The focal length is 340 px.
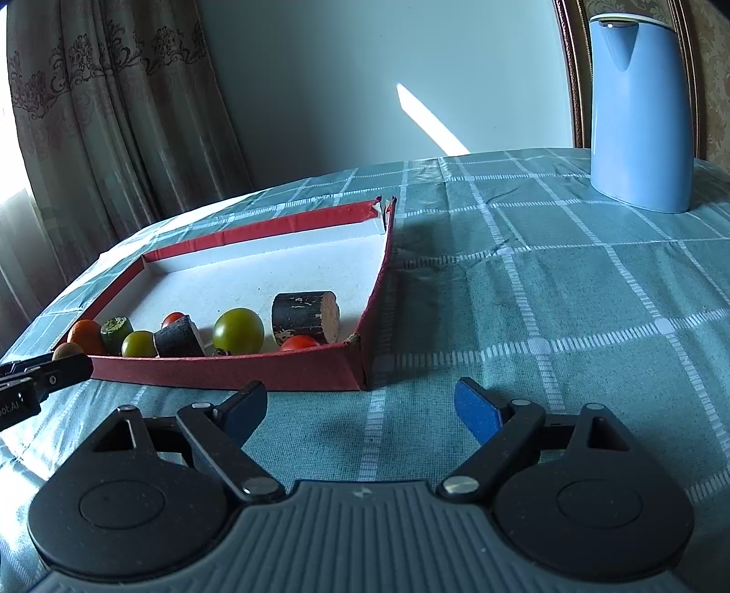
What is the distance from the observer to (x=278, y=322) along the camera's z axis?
0.620 ft

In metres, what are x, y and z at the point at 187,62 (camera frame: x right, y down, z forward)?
(-0.659, -0.913, 0.924)

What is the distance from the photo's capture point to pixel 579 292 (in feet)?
0.619

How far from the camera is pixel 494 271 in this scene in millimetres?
227

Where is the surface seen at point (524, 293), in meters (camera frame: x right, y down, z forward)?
(0.105, -0.007, 0.202)

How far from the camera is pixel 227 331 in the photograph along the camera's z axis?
0.196 metres

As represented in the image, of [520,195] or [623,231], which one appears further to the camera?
[520,195]

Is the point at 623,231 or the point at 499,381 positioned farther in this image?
the point at 623,231

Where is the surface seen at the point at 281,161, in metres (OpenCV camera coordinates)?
(-0.301, -0.538, 1.187)

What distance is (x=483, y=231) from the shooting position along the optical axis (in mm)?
279

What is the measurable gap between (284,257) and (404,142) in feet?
2.743

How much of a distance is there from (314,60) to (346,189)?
2.561ft

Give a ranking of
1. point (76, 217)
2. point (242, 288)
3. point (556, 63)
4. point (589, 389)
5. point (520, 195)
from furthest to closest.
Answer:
1. point (76, 217)
2. point (556, 63)
3. point (520, 195)
4. point (242, 288)
5. point (589, 389)

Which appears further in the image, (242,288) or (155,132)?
(155,132)

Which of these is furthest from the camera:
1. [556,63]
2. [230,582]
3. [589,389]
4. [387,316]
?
[556,63]

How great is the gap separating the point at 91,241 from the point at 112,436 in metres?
1.070

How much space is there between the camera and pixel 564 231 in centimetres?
25.4

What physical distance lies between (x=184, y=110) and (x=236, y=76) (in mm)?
239

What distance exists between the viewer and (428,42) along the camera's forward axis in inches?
29.57

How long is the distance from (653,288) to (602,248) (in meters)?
0.059

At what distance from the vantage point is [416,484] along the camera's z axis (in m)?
0.057

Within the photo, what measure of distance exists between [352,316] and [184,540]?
0.621 feet

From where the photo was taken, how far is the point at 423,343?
189mm
